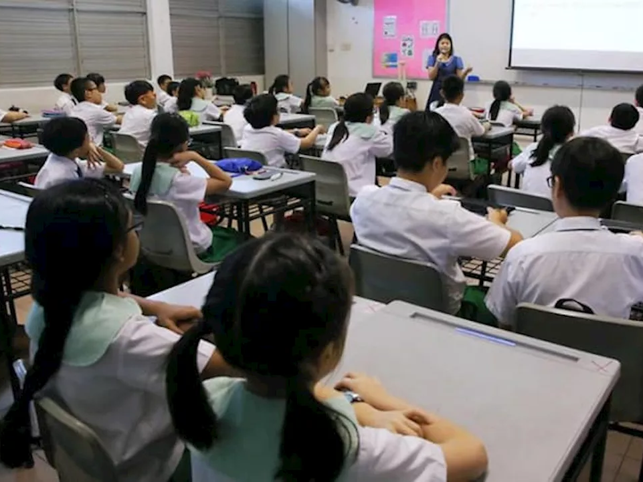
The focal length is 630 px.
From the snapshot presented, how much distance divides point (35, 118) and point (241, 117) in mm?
2221

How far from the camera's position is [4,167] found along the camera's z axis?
417 cm

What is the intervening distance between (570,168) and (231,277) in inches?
49.9

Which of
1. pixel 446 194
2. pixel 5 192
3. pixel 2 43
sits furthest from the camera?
pixel 2 43

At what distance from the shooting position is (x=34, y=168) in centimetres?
439

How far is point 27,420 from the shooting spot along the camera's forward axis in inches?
46.5

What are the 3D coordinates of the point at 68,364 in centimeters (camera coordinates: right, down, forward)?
(-45, 22, 116)

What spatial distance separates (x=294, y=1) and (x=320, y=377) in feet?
30.2

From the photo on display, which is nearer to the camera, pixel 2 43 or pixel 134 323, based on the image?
pixel 134 323

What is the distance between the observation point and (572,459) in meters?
0.99

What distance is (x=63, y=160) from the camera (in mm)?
3122

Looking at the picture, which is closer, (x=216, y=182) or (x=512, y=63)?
(x=216, y=182)

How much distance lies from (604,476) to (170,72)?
7.80 metres

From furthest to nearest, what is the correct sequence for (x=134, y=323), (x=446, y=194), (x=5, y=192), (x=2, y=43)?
(x=2, y=43)
(x=5, y=192)
(x=446, y=194)
(x=134, y=323)

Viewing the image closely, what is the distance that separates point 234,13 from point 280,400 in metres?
9.43

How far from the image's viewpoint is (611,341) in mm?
1454

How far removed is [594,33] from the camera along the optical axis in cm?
702

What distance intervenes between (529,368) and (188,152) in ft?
6.69

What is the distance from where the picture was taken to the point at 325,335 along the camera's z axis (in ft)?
2.71

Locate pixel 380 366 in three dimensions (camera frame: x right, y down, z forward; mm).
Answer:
(116, 247, 1231)

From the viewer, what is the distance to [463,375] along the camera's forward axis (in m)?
1.19

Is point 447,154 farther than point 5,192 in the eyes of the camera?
No

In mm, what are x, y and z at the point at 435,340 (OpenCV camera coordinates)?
(244, 212, 1325)
